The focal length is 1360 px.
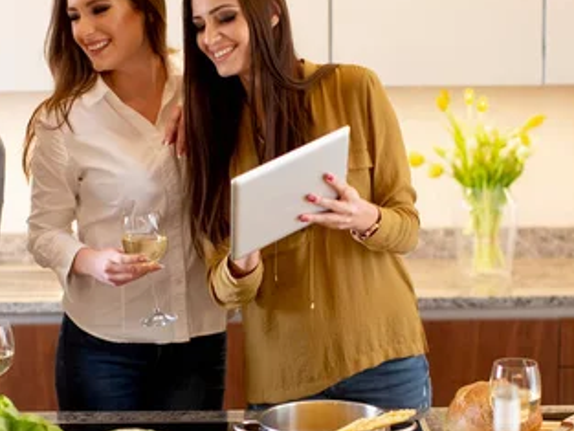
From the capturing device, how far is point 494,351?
149 inches

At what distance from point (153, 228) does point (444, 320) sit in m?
1.44

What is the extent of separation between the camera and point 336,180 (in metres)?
2.37

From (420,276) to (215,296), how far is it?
1590 mm

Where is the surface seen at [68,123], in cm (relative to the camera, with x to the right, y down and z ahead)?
(-46, -19, 283)

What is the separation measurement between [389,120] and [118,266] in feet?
1.97

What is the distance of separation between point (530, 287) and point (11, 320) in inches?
57.8

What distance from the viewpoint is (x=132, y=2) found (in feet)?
9.11

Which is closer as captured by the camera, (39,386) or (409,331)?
(409,331)

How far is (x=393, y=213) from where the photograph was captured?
2561 mm

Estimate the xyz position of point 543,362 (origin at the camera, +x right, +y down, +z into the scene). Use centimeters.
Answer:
(71, 41, 377)

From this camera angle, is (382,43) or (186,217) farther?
(382,43)

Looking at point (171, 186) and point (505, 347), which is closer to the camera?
point (171, 186)

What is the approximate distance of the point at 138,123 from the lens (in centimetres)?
282

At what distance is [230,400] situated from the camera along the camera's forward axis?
382 centimetres

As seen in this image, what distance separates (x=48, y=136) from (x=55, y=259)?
0.27 m

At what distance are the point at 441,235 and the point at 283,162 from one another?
2.24 meters

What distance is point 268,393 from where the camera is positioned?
8.67ft

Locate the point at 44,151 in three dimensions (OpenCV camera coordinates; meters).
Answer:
(-0.51, -0.14, 2.83)

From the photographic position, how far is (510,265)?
13.2ft

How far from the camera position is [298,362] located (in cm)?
262
